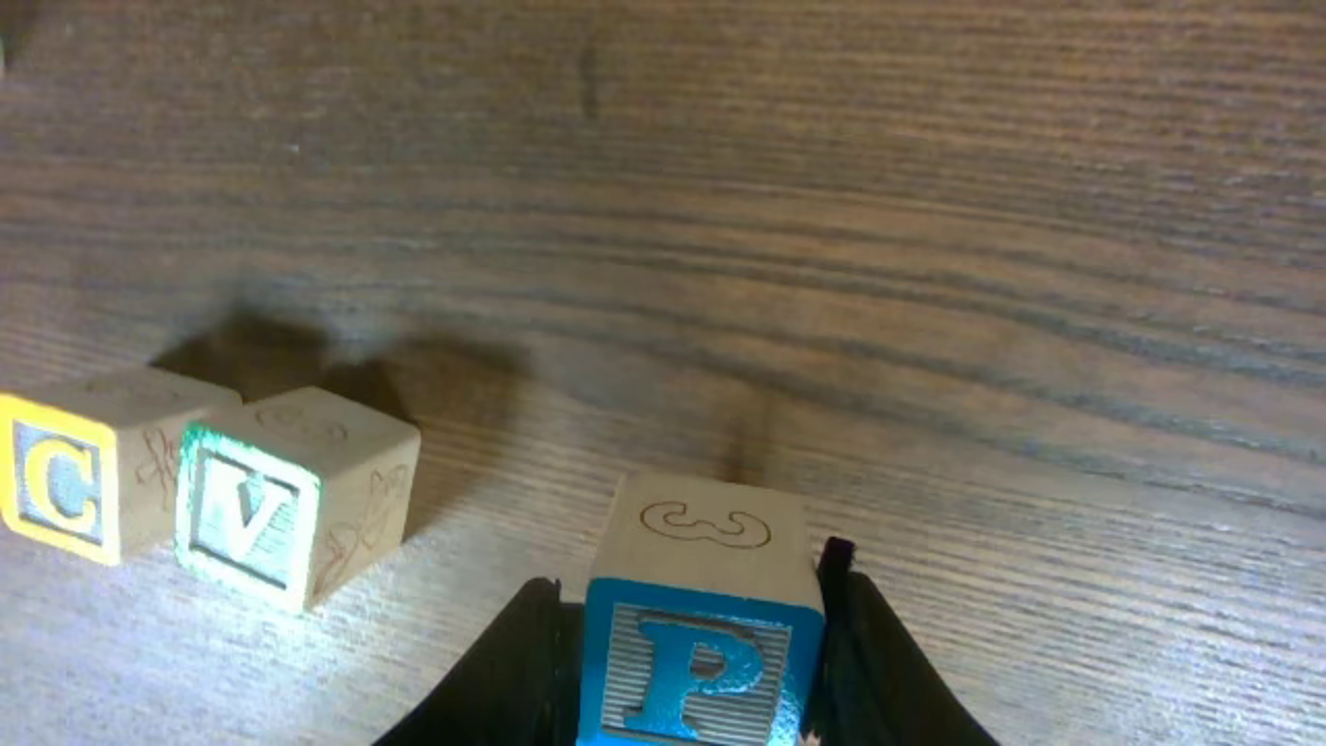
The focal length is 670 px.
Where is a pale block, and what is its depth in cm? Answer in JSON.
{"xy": [297, 465], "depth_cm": 11.8}
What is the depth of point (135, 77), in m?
0.145
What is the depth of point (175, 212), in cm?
14.9
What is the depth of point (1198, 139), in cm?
10.2
